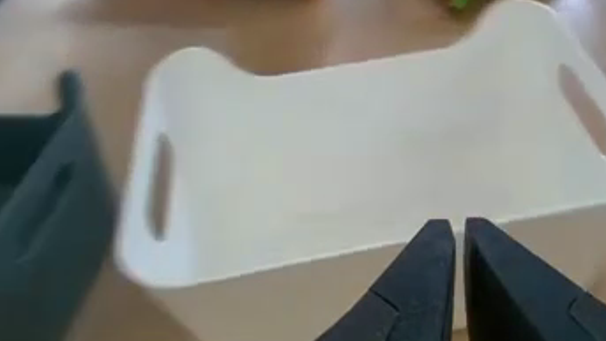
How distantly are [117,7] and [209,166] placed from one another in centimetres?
25.5

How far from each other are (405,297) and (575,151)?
21.5 centimetres

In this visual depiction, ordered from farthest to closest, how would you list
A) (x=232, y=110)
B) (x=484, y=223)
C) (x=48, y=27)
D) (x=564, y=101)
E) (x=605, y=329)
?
(x=48, y=27)
(x=232, y=110)
(x=564, y=101)
(x=484, y=223)
(x=605, y=329)

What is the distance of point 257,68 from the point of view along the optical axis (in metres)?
0.407

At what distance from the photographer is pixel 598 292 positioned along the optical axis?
24.3 centimetres

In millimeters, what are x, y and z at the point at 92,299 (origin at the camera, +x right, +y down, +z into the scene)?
(-98, 61, 295)

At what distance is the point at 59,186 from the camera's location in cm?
26.4

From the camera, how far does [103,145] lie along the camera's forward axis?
1.227ft

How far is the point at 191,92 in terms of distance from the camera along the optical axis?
288 millimetres

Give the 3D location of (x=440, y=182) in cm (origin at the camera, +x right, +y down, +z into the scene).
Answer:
(7.5, 0.7, 30.3)

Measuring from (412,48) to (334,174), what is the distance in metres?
0.132

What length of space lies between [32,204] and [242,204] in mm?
101

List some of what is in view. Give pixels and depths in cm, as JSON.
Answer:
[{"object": "white tray", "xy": [378, 161], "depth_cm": 31.7}]

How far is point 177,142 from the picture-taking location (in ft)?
0.907

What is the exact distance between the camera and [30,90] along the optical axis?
1.405 feet

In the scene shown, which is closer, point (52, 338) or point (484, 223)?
point (484, 223)

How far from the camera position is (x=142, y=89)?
1.346 feet

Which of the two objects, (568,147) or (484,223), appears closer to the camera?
(484,223)
